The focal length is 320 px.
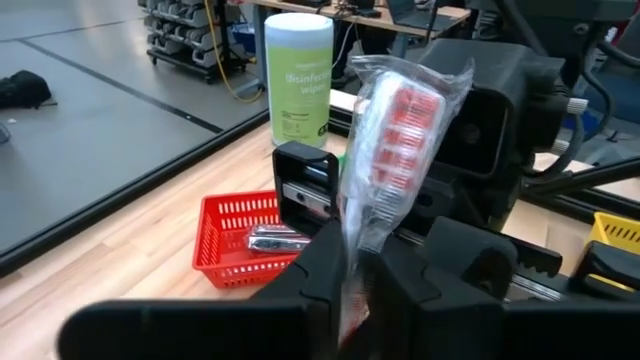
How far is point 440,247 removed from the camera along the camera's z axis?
119 mm

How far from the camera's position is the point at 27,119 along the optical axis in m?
2.28

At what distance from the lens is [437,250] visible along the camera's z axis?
11.9 centimetres

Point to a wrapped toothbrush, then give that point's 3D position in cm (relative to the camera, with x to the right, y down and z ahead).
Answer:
[385,150], at (1.8, -0.9, 9.2)

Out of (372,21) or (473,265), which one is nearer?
(473,265)

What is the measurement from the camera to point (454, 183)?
0.15 metres

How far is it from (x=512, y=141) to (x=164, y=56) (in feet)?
11.73

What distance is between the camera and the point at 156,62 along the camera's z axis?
328.1cm

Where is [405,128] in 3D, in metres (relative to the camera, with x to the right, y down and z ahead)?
(0.023, -0.015, 0.091)

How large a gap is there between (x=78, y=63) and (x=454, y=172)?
4027 mm

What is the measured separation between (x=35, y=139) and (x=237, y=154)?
7.538 feet

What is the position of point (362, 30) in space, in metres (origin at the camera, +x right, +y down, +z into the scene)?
(0.279, -1.066, 2.254)

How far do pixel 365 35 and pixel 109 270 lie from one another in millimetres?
2305

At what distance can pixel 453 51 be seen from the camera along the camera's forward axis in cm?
14.1

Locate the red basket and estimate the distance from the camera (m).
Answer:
(240,235), 0.424 m

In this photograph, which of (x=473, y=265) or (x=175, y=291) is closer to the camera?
(x=473, y=265)

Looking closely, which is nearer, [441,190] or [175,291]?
[441,190]

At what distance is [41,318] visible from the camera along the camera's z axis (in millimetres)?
329

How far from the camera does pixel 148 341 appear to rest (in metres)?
0.04
